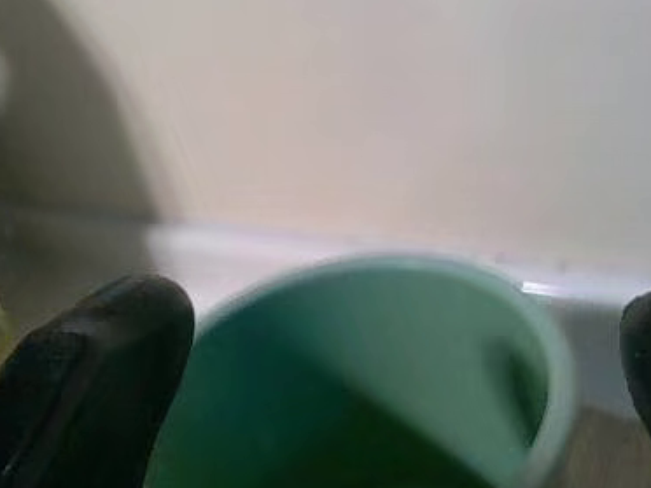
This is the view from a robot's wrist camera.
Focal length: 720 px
What's the camera depth reading for the spot at pixel (263, 317)? A rough figure will do.
=> 17 centimetres.
The spot at pixel (604, 62) to the spot at pixel (520, 357), how far? A rough figure will do.
=> 9 centimetres.
Estimate the camera's range to the spot at pixel (520, 357). A rough figure will do.
=> 15 centimetres.
The spot at pixel (604, 62): more than 9 centimetres from the lens or not?
=> Yep.
distance camera the spot at pixel (569, 84)
A rough figure will do.
=> 20 centimetres.
Which of these is closer to the viewer: the spot at pixel (343, 21) or the spot at pixel (562, 347)?
=> The spot at pixel (562, 347).
The spot at pixel (184, 331) is how far from the camera? A rough figure will do.
=> 10 centimetres.
Measure the straight-line distance from the spot at pixel (569, 84) to the spot at pixel (343, 21). A rough figure will do.
=> 7 centimetres.
